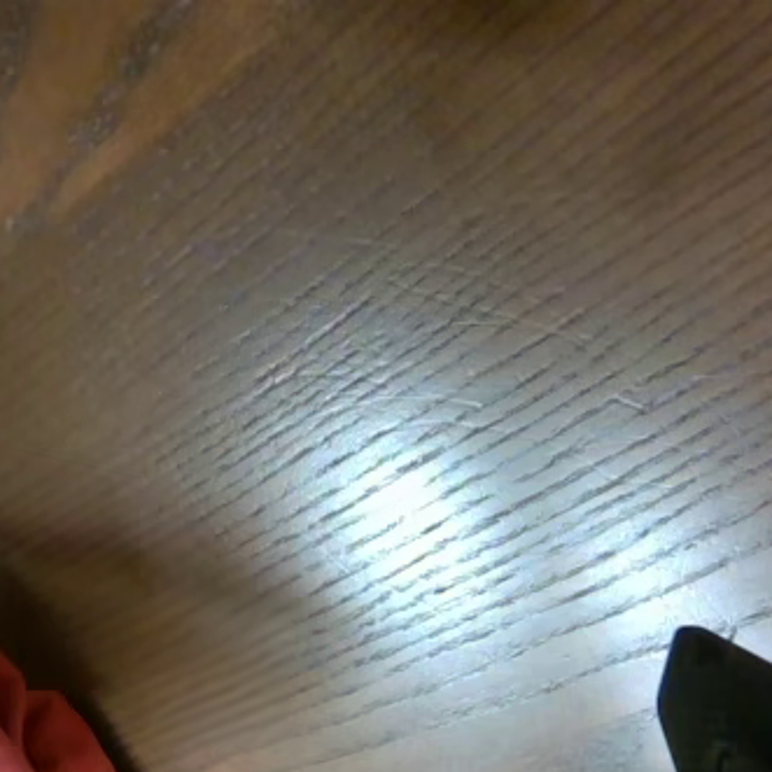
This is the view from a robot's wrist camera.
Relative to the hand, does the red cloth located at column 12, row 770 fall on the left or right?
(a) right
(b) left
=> (b)
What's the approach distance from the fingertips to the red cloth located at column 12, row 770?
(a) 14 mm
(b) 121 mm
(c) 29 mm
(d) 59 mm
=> (d)
